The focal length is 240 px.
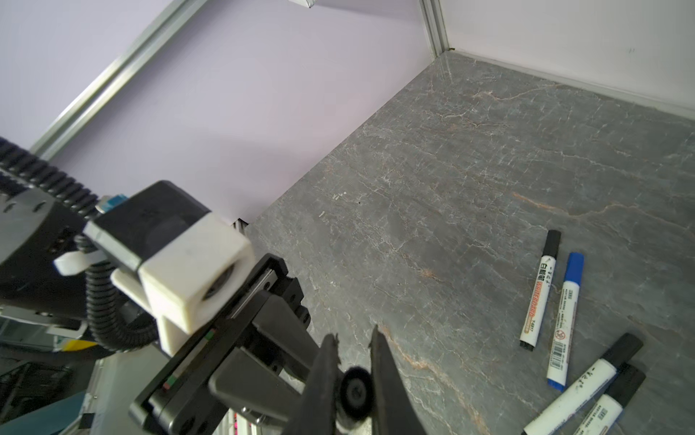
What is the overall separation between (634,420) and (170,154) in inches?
31.59

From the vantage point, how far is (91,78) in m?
0.438

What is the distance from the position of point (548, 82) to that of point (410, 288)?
0.411 m

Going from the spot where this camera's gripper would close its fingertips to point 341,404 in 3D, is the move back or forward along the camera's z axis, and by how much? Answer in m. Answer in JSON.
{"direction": "back", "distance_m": 0.029}

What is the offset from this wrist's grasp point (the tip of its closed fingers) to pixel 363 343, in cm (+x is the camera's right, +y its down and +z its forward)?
(1.9, 13.6, 26.8)

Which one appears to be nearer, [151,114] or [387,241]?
[387,241]

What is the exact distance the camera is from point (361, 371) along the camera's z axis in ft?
0.235

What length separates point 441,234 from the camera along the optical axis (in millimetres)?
386

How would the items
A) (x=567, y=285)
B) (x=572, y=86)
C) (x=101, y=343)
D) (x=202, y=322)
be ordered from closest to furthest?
(x=202, y=322)
(x=101, y=343)
(x=567, y=285)
(x=572, y=86)

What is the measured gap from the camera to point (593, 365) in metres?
0.234

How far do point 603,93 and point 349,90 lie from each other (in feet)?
1.577

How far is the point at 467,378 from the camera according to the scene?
28.3 centimetres

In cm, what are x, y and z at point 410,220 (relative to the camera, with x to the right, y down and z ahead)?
(10.3, 1.8, 42.8)

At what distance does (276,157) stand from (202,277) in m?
0.605

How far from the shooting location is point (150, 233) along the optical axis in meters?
0.085

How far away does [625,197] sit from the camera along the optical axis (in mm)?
292

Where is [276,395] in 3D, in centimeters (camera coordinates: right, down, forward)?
(-3.8, 8.7, 12.2)

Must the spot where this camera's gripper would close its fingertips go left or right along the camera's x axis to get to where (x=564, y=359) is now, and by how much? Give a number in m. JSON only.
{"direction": "right", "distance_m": 0.213}

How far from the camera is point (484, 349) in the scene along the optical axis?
0.946ft

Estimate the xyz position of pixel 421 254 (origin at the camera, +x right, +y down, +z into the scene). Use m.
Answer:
(0.111, 0.067, 0.386)

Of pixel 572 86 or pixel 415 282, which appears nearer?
pixel 415 282

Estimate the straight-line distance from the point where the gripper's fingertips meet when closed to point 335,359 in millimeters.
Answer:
15

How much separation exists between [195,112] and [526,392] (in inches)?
27.57

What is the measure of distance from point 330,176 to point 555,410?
516 mm

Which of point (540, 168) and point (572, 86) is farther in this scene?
point (572, 86)

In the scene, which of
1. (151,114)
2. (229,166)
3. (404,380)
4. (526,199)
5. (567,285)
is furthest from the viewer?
(229,166)

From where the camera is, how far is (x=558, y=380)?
23.8 centimetres
